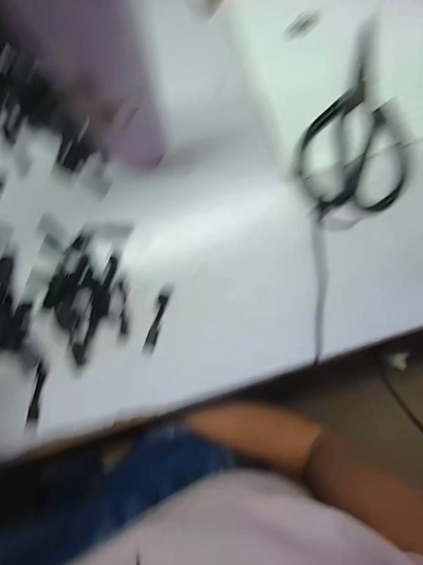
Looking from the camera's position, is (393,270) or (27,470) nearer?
(27,470)

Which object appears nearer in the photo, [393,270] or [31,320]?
[31,320]

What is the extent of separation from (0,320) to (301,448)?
339 mm

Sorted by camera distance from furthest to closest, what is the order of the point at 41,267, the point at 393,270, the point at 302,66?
1. the point at 393,270
2. the point at 302,66
3. the point at 41,267

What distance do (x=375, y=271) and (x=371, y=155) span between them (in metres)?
0.124

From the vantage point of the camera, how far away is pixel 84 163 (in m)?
0.276

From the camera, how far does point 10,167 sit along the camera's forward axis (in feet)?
0.905

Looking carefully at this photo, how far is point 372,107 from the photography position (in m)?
0.277

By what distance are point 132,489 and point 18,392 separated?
17.9 centimetres

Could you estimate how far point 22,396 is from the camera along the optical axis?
257 mm

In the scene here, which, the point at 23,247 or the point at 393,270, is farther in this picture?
the point at 393,270

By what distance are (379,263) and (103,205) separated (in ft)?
0.961

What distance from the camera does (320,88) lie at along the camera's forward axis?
285mm

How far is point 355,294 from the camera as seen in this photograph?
34.2 centimetres

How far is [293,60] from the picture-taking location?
0.289 m

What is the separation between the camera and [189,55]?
0.282 meters

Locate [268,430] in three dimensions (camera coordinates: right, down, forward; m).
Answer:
(0.069, 0.178, 0.362)

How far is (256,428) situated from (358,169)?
1.004 ft

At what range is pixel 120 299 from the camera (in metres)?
0.267

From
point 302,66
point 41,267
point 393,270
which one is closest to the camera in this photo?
point 41,267

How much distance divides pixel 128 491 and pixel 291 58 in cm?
48.4

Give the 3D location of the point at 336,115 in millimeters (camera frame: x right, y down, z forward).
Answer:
(116, -155, 278)

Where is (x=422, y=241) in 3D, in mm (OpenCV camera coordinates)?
(215, -42, 304)
